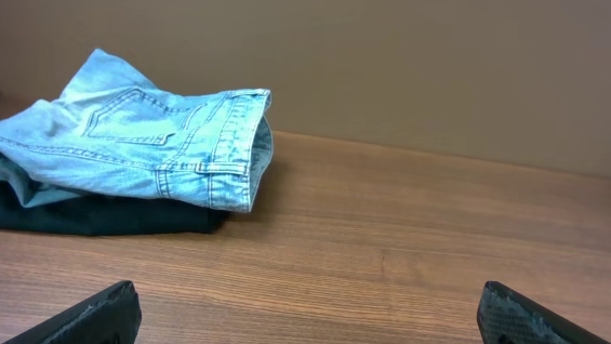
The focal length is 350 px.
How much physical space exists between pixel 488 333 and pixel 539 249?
16.23 inches

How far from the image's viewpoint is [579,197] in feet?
1.832

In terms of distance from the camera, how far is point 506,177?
0.583m

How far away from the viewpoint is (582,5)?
48.9 cm

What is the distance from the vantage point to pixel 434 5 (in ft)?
1.658

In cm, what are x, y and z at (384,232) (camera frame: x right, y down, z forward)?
(9.3, 7.1, 41.1)

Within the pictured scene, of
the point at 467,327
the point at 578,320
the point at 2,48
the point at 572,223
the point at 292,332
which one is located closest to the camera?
the point at 292,332

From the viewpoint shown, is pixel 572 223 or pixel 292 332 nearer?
pixel 292 332

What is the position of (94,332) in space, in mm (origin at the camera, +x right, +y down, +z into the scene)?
(-46, 35, 76)

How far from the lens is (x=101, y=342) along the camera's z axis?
3.10 inches

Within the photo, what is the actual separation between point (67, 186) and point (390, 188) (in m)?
0.387

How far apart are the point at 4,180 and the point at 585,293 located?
23.78 inches

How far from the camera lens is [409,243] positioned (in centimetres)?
39.9

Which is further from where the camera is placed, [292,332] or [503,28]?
[503,28]

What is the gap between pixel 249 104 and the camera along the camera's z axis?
1.459 ft

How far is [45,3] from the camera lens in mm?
548

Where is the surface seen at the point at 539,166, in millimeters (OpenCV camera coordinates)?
(428, -11, 631)

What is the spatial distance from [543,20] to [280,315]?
54.4 centimetres

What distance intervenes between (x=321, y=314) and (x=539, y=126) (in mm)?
524

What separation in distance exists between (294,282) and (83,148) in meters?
0.244

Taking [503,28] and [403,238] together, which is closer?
[403,238]

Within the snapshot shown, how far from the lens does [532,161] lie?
2.060 ft

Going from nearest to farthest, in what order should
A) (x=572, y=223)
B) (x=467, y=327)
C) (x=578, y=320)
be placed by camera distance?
(x=467, y=327) → (x=578, y=320) → (x=572, y=223)
